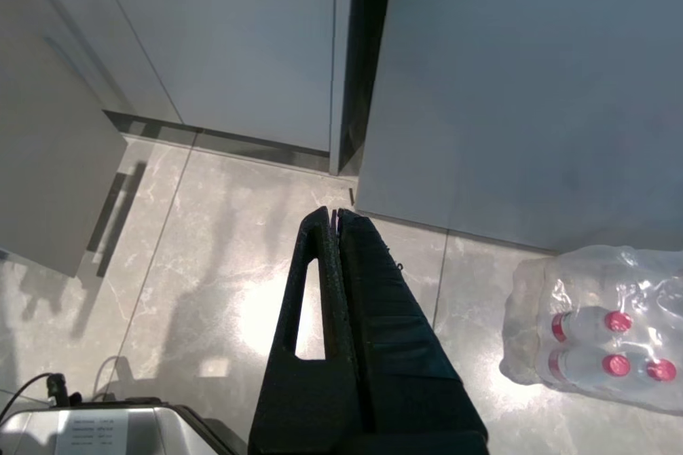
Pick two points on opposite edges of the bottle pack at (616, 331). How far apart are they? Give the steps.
Actual size ≈ 25.2 cm
Opposite edges: (616, 247), (616, 401)
Size in the image = 401 - 247 = 154 px
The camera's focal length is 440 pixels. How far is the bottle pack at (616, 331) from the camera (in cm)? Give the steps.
Depth = focal length · actual size / size in the image = 440 · 25.2 / 154 = 72.0 cm
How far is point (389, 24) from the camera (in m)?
0.455
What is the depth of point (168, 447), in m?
0.603
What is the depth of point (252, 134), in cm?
89.7
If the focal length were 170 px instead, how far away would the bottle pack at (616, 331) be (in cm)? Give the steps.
Depth = focal length · actual size / size in the image = 170 · 25.2 / 154 = 27.8 cm
